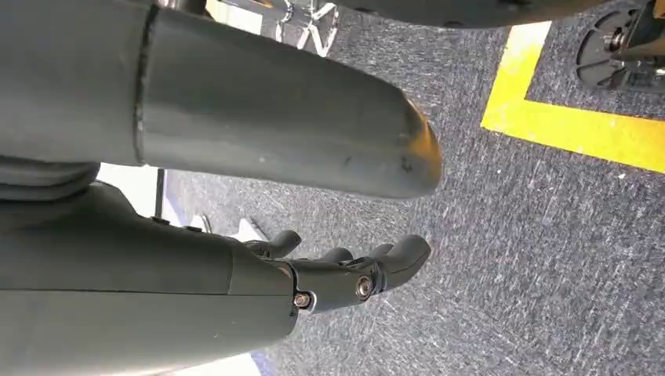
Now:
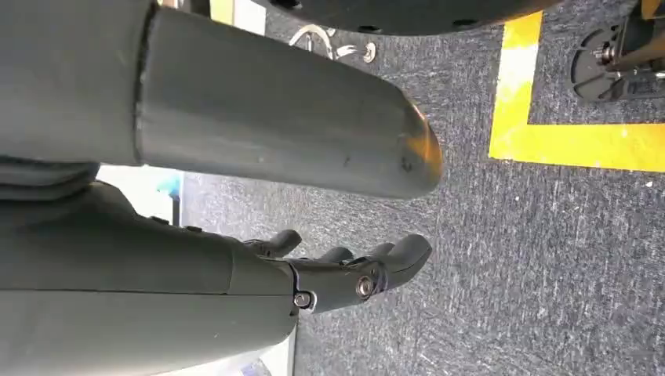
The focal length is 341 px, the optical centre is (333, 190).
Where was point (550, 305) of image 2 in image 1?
[508, 272]
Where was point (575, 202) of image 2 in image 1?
[551, 183]
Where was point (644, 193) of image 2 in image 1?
[614, 184]
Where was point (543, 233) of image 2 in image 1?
[516, 207]
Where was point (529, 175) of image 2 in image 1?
[515, 151]
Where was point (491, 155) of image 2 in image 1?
[483, 125]
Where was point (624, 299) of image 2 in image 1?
[572, 276]
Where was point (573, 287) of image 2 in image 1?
[531, 259]
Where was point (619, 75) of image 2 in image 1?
[622, 64]
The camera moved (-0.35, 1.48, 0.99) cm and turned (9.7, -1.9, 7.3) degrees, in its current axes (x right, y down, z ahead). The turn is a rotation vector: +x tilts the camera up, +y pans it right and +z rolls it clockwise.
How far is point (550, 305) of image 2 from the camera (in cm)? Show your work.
Same point in image 1: (508, 272)
Lens distortion: small
Without the rotation = (508, 272) rotated by (-9.7, 1.9, -7.3) degrees = (546, 312)
Disparity in y = 312 - 305 = 7 px, too small to triangulate
Depth by eye ≈ 58.1 cm
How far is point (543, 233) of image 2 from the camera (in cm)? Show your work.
Same point in image 1: (516, 207)
Lens distortion: small
Without the rotation = (516, 207) rotated by (-9.7, 1.9, -7.3) degrees = (539, 241)
Disparity in y = 241 - 233 = 8 px, too small to triangulate
Depth by eye ≈ 58.6 cm
